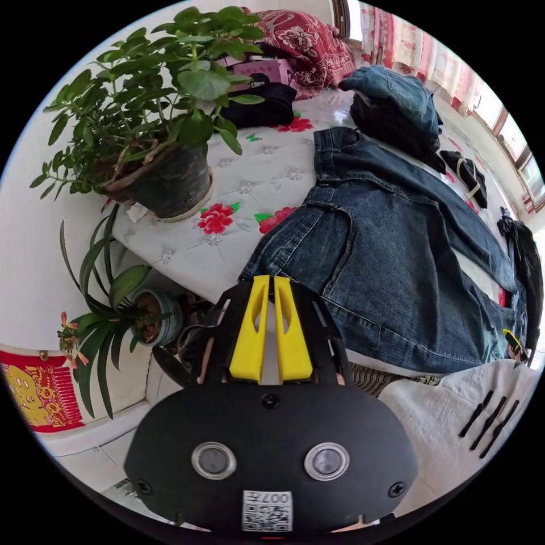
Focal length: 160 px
Roughly how far is the bed near (250, 187) from the spot at pixel (195, 334) in the actual scene? A rough figure will do.
80 centimeters.
Say which is more distant from the camera: the bed near (250, 187) or the spot at pixel (195, 334).
The spot at pixel (195, 334).
Which one is less deep in the scene, the spot at pixel (196, 269) or the spot at pixel (210, 409)?
The spot at pixel (210, 409).
